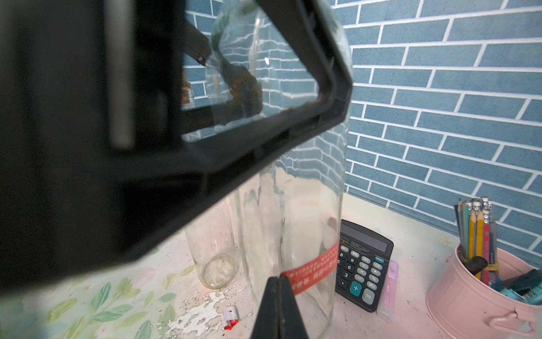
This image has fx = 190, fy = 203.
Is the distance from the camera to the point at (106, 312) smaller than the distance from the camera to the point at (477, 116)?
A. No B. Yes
B.
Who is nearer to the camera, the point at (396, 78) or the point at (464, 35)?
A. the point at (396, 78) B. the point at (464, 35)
B.
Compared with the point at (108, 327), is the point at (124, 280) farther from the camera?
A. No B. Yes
B.
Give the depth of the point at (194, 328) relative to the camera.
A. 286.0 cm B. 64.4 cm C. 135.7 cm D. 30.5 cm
D.
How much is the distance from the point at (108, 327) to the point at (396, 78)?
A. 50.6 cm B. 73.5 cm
B.
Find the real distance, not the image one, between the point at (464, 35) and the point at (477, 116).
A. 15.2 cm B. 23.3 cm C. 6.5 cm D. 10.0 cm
A.
